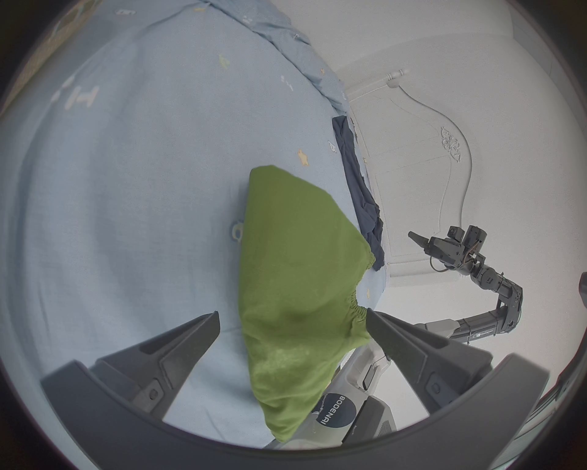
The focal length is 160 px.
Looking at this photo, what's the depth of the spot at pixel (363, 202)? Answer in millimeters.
I'd estimate 563 mm.
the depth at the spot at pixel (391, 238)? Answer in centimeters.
Looks like 82 cm.
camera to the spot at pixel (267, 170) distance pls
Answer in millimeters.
That's 142 mm.
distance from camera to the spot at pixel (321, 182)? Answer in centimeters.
That's 33 cm.
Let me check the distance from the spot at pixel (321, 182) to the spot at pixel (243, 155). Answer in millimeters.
I get 199 mm.
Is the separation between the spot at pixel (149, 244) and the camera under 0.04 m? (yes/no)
No.
